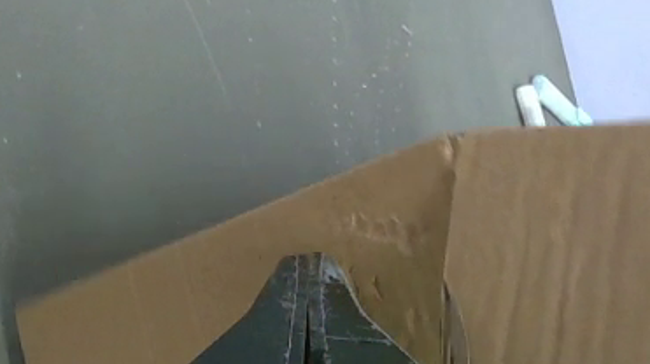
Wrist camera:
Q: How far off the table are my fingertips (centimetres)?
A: 15.1 cm
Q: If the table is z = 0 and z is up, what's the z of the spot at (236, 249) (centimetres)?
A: 12.0 cm
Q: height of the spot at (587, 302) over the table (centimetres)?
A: 19.8 cm
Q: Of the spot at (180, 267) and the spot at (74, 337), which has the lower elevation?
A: the spot at (74, 337)
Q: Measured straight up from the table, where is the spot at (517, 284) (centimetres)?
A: 18.6 cm
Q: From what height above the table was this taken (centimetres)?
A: 25.1 cm
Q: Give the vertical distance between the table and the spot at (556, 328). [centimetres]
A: 19.2 cm
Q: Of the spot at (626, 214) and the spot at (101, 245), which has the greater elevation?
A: the spot at (626, 214)
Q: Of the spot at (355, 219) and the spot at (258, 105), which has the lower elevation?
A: the spot at (258, 105)
